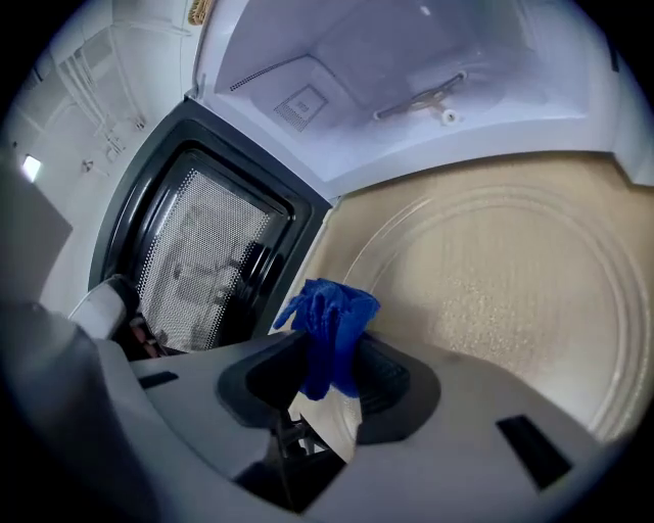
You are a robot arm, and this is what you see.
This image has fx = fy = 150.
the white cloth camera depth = Can't see any white cloth.
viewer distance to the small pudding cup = No small pudding cup in this image.
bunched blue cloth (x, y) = (330, 305)
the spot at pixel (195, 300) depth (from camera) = 0.148 meters.
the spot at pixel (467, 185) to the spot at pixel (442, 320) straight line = 0.120 meters.
